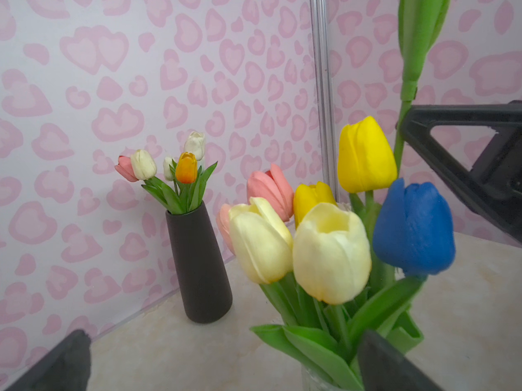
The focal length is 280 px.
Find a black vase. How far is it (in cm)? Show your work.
Pixel: (205, 288)
Edge pixels: (186, 214), (213, 321)
Size in pixels = sqrt((213 - 186)^2 + (321 - 214)^2) = 110 px
Real size ≈ 20.3 cm
Distance = focal length * real size / size in pixels = 280 * 20.3 / 110 = 51.7 cm
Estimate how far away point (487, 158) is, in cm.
16.6
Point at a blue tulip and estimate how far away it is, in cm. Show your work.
Pixel: (414, 230)
Edge pixels: (409, 275), (422, 183)
Size in pixels = sqrt((422 - 409)^2 + (275 - 183)^2) = 93 px
Real size ≈ 4.3 cm
Distance = focal length * real size / size in pixels = 280 * 4.3 / 93 = 12.9 cm
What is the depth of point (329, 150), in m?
0.874
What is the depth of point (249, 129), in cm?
72.3
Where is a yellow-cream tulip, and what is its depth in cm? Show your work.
Pixel: (331, 242)
Edge pixels: (293, 253), (369, 253)
Size in pixels = 369 - 293 = 76 px
Real size ≈ 3.2 cm
Distance = focal length * real size / size in pixels = 280 * 3.2 / 76 = 11.8 cm
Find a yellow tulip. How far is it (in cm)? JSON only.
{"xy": [367, 164], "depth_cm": 16.3}
